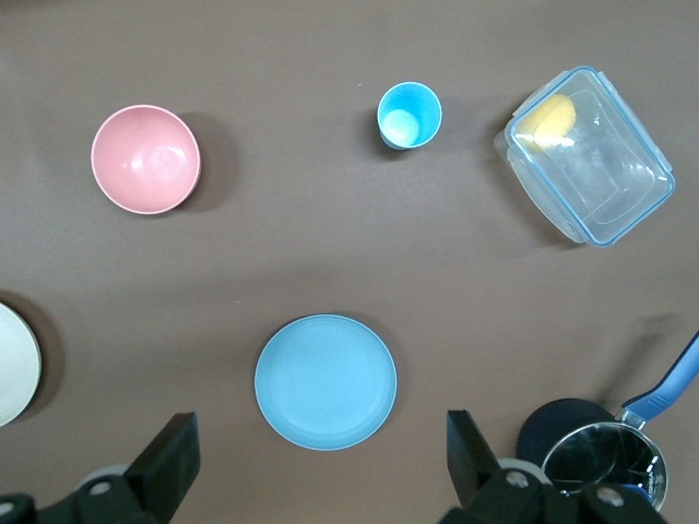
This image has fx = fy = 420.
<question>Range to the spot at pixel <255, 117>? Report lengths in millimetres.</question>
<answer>Approximately 571 millimetres.</answer>
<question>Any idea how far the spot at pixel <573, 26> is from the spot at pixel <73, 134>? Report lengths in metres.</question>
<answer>I'd say 0.693 metres.</answer>
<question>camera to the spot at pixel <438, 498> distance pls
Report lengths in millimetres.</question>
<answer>It's about 638 millimetres away.</answer>
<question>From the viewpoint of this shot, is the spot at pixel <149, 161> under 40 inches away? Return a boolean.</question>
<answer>true</answer>
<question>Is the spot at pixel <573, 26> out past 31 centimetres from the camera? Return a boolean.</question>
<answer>true</answer>
